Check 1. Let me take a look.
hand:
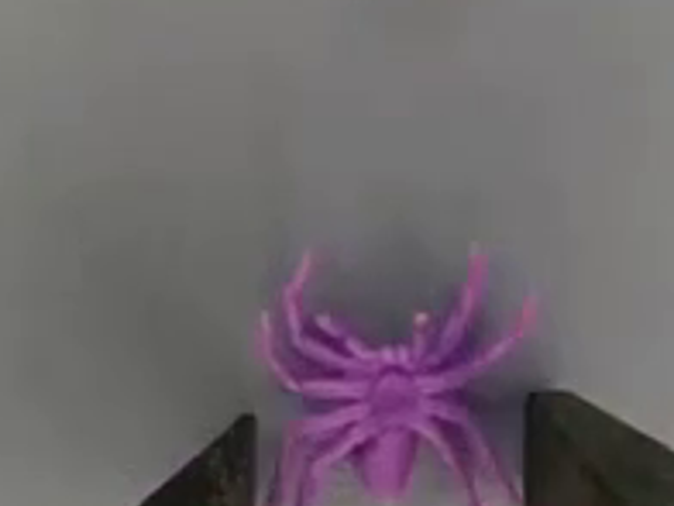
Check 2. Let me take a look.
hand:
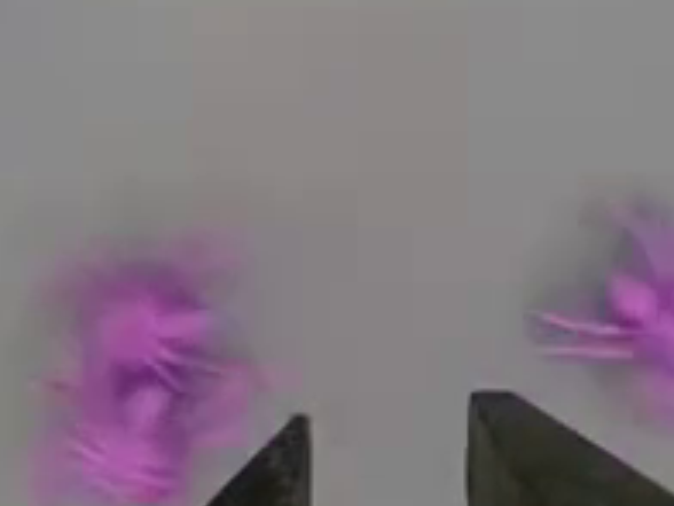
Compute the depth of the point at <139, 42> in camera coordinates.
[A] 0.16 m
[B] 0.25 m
[A]
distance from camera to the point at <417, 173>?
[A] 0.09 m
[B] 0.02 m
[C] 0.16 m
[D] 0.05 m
[C]
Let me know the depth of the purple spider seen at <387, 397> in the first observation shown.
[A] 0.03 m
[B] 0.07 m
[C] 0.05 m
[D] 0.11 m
[D]
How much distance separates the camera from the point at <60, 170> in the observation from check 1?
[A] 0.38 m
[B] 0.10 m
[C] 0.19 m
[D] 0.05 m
[B]
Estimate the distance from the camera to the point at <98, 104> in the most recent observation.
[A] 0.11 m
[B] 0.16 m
[B]
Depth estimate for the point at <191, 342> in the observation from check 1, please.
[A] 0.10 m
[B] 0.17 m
[A]
